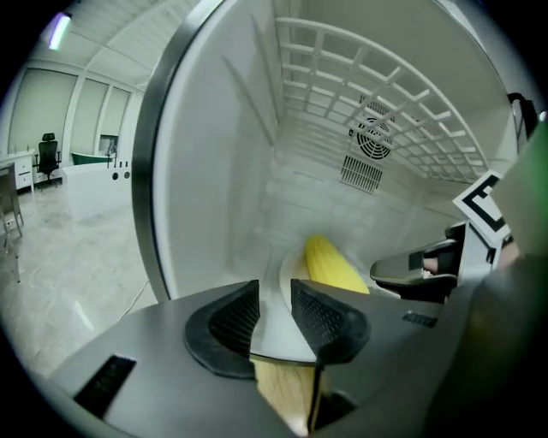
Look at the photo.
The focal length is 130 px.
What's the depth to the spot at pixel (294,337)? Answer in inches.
3.9 in

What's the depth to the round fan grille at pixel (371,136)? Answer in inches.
6.8 in

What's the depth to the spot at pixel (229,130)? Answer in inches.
2.8 in

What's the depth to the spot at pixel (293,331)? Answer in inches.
4.1 in

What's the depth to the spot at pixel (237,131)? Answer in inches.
3.2 in

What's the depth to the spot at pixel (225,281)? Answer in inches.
5.4 in

